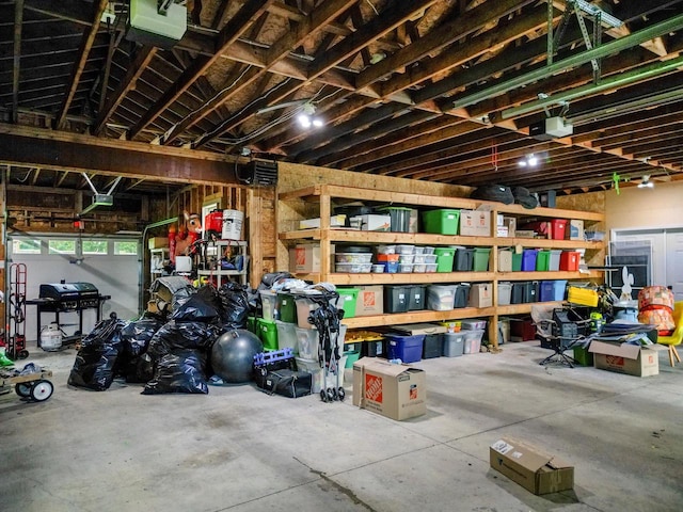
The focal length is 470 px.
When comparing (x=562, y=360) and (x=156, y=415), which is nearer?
(x=156, y=415)

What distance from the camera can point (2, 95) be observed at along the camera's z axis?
461 centimetres

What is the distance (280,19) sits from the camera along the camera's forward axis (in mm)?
3504

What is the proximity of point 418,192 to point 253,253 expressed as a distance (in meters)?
3.34

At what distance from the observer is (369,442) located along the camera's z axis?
3.57 meters

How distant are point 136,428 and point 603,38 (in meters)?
4.79

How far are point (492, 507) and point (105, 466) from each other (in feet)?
8.22

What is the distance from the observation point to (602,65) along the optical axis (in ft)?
12.8

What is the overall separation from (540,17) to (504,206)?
529 cm

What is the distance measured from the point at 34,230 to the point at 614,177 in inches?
432

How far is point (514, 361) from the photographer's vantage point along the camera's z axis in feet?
22.2

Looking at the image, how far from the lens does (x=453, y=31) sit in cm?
318

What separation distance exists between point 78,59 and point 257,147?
2968 millimetres

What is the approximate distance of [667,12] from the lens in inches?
124

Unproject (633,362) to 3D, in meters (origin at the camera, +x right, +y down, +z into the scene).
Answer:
(3.61, 1.32, 5.76)

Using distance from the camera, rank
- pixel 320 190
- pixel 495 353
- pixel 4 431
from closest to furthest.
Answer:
pixel 4 431 < pixel 320 190 < pixel 495 353

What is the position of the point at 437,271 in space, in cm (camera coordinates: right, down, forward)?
(148, 24, 720)

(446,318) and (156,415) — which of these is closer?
(156,415)

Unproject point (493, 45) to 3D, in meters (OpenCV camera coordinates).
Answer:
(1.08, -1.50, 3.31)

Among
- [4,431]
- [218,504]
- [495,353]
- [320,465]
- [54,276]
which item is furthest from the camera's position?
[54,276]

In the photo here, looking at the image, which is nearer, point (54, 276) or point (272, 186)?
point (272, 186)

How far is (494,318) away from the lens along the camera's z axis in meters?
7.78

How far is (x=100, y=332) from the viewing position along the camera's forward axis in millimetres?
5254
